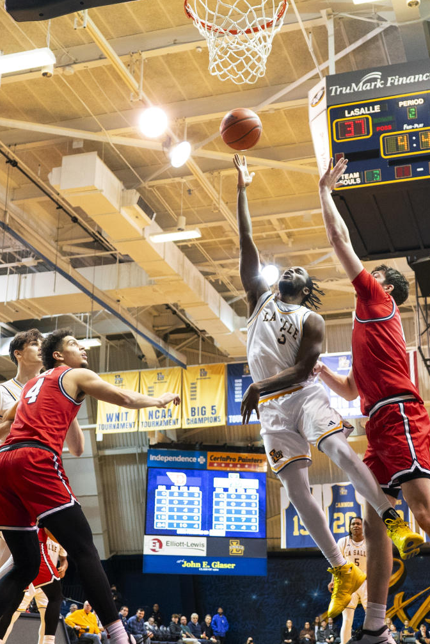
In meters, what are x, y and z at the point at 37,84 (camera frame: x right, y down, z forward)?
(-2.66, -3.56, 12.12)

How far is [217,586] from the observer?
23192mm

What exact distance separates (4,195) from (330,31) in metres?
6.68

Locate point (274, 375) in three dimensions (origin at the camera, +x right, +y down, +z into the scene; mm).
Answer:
(313, 281, 4323)

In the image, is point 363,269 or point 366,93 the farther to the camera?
point 366,93

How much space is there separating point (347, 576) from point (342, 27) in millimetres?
8473

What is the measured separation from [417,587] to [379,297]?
1815 cm

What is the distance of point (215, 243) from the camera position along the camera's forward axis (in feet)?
56.5

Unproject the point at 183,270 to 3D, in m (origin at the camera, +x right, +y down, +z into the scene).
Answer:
(-0.58, -0.96, 15.14)

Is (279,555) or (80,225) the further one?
(279,555)

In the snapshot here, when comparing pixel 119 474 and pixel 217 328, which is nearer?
pixel 217 328

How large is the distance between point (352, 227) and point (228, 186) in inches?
278

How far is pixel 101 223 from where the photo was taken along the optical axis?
43.0 ft

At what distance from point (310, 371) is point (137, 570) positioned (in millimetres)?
21050

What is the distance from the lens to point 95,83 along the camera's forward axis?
12.1 meters

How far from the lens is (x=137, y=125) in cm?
1261

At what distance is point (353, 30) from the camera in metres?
10.9

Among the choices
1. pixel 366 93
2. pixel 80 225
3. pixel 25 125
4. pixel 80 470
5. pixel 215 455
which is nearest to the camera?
pixel 366 93

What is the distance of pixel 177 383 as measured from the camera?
1804 cm

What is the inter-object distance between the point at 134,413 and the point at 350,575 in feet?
46.0

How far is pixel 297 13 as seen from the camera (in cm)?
983

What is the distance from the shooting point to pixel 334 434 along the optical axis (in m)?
4.09

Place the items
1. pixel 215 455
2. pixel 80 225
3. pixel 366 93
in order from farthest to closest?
pixel 215 455 > pixel 80 225 > pixel 366 93
